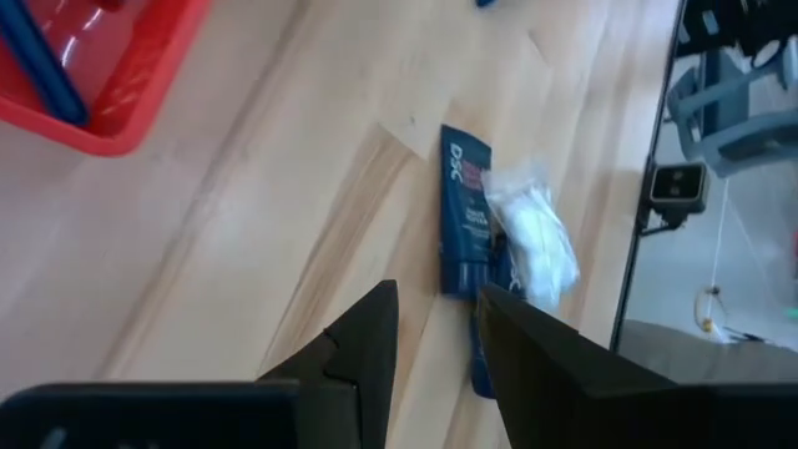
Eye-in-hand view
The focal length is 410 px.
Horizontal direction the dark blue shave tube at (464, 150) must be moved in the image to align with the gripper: left.
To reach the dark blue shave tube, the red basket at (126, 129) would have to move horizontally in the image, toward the right.
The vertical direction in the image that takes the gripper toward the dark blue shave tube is up.
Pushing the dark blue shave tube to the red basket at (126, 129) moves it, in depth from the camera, closer
